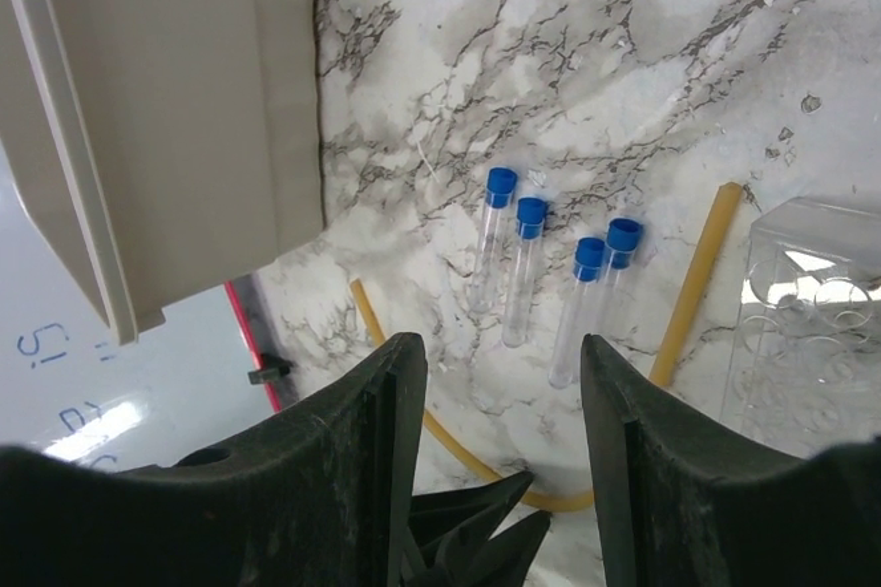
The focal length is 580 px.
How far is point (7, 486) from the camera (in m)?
0.03
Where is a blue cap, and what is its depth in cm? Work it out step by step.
Location: (590, 245)
Edge pixels: (589, 238), (589, 280)
Span in the image = 280 - 238 = 42 px
Physical span ≈ 1.9 cm
Depth = focal length × physical span / span in the image = 580 × 1.9 / 42 = 26.2 cm
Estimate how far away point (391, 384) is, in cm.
11.0
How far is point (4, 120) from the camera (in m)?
0.39
